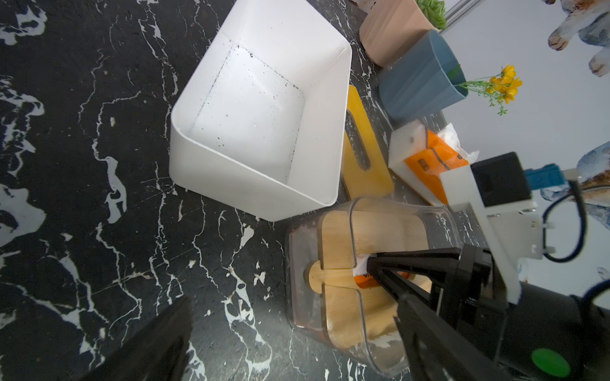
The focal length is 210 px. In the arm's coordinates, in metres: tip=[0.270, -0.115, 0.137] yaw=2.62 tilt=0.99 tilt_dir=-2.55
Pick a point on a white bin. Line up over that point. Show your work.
White bin: pixel (259, 111)
Going straight down, the gripper lands at: (220, 291)
Error right in the picture ≈ 0.021 m
Error up in the picture ≈ 0.194 m
Picture right, in the arm's axes = (cos(yaw), sin(yaw)) = (cos(2.62), sin(2.62)) = (-0.867, 0.498)
Picture up, in the arm's axes = (-sin(yaw), cos(yaw)) = (-0.498, -0.867)
Move = error right × picture right + error up × picture up = 0.021 × (-0.867, 0.498) + 0.194 × (-0.498, -0.867) = (-0.115, -0.158) m
New position = tip + move = (0.270, -0.115) + (-0.115, -0.158) = (0.155, -0.273) m
Length of the move = √((-0.115)² + (-0.158)²) = 0.195 m
Lined up before the move (within 0.02 m)? 0.195 ≥ 0.02, so no
